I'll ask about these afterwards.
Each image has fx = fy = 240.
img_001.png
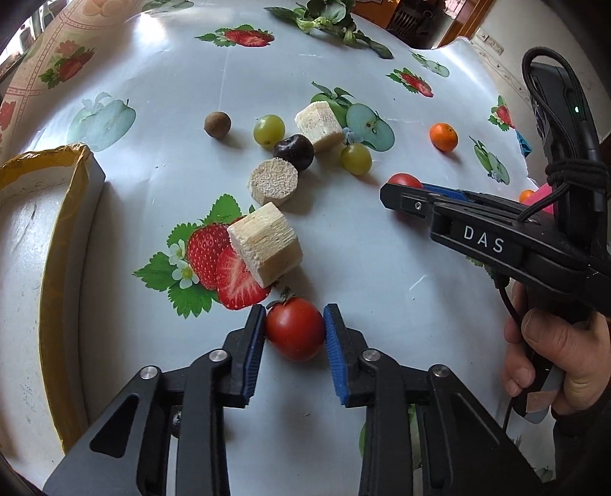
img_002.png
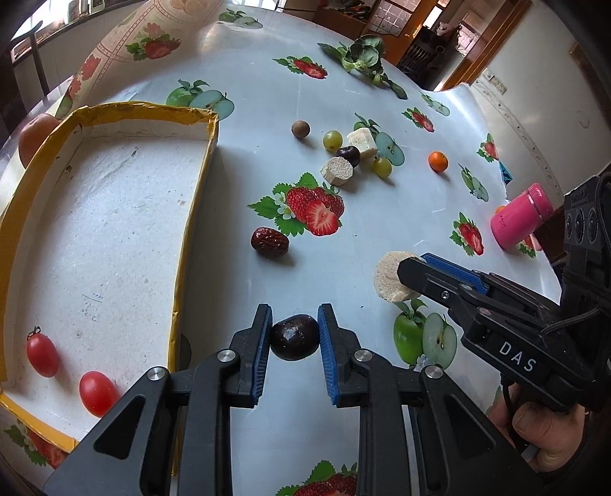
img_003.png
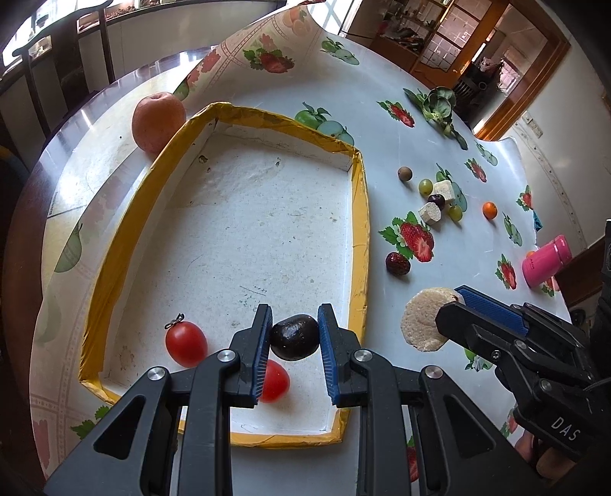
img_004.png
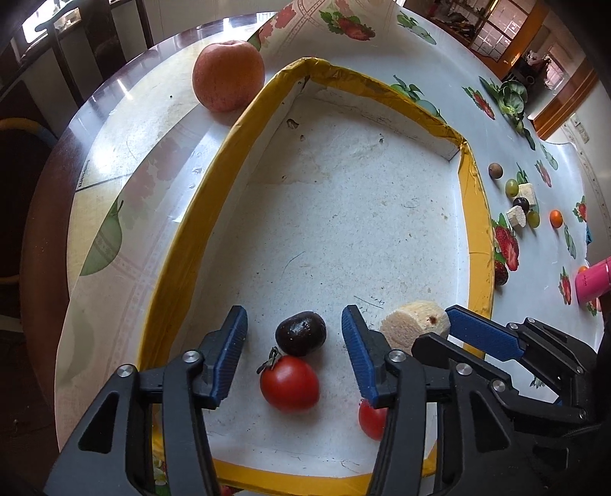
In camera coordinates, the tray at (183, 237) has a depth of ten centimetres.
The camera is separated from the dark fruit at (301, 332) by eleven centimetres.
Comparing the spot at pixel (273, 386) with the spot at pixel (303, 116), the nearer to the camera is the spot at pixel (273, 386).
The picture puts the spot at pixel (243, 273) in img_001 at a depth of thirteen centimetres.
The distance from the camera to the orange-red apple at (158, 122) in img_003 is nineteen centimetres.
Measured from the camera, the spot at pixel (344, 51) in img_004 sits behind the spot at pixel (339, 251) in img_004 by seven centimetres.
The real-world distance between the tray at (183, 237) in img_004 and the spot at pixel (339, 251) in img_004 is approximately ten centimetres.
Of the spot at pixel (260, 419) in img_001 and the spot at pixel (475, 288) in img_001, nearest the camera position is the spot at pixel (260, 419) in img_001.
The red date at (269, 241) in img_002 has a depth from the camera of eighteen centimetres.
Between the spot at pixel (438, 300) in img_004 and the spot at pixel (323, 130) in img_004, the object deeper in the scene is the spot at pixel (323, 130) in img_004.
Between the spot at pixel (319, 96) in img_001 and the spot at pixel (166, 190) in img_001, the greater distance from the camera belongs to the spot at pixel (319, 96) in img_001.
